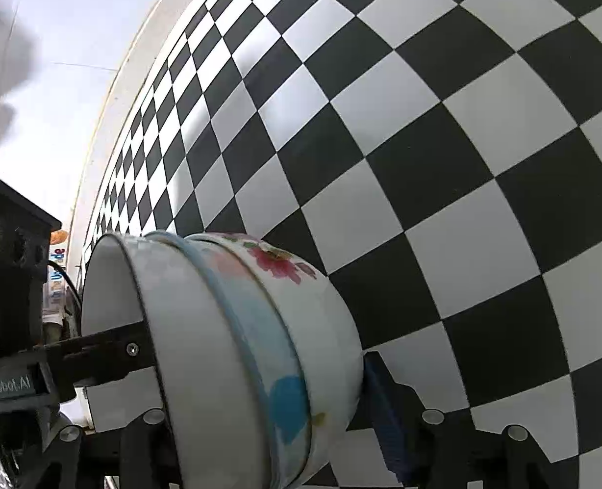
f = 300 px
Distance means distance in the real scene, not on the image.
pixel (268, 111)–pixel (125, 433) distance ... 6.9 inches.
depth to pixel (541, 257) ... 3.1 inches.
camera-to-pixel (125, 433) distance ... 2.3 inches.
